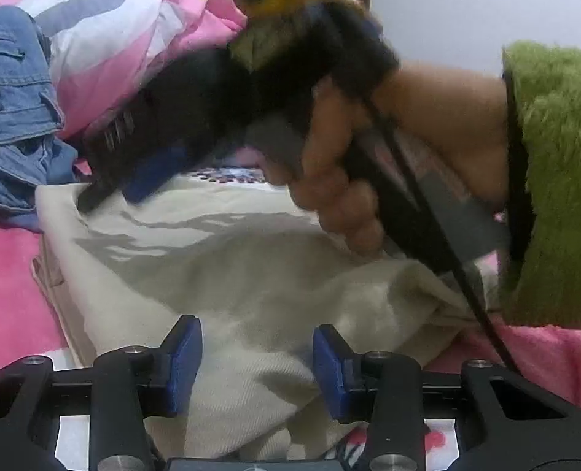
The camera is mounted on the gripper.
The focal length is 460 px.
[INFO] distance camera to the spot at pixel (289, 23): 6 in
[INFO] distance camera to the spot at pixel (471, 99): 7 in
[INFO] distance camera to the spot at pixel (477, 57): 68 in
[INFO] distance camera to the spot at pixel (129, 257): 8 in
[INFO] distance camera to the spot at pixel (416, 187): 7 in
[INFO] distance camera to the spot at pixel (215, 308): 7 in
